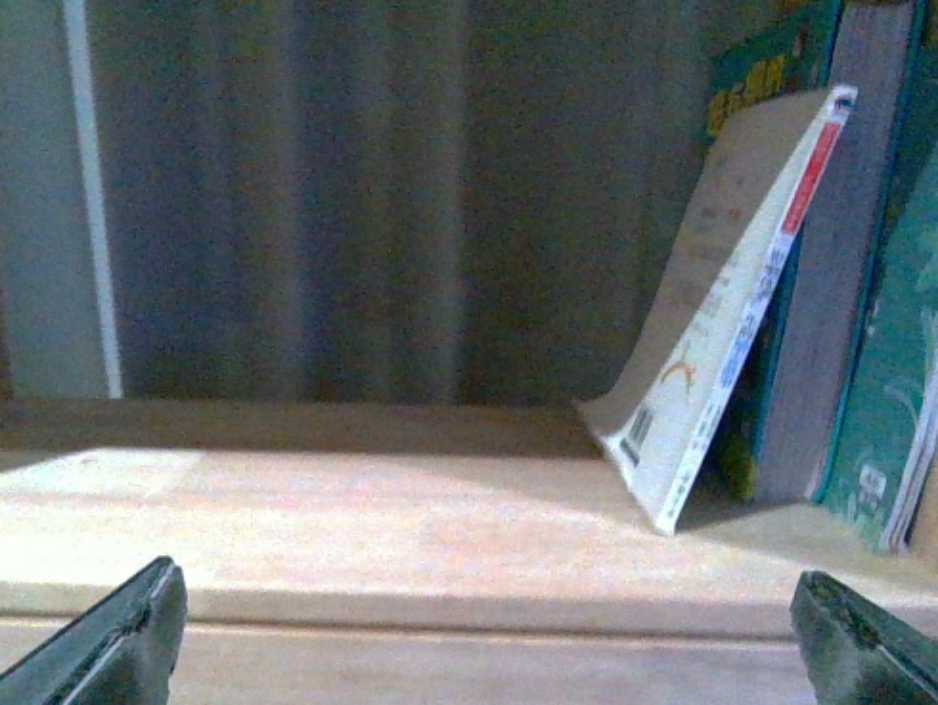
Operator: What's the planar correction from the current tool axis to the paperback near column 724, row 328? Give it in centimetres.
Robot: Right by 13.5 cm, then down by 6.7 cm.
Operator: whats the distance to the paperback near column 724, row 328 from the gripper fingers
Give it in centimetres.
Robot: 29.5 cm.
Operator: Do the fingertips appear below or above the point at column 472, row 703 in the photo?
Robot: Above.
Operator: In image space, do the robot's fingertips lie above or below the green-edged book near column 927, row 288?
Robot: Below.
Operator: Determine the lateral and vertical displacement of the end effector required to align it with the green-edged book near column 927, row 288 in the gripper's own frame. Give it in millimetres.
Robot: Right by 212 mm, then down by 41 mm.
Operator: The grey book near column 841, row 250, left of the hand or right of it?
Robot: Right.
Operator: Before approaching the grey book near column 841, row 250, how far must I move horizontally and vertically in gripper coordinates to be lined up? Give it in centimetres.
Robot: Right by 19.7 cm, then down by 3.9 cm.
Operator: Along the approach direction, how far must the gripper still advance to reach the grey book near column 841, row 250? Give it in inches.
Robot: 11.2 in.
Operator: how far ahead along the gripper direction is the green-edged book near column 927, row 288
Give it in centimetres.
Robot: 23.6 cm.
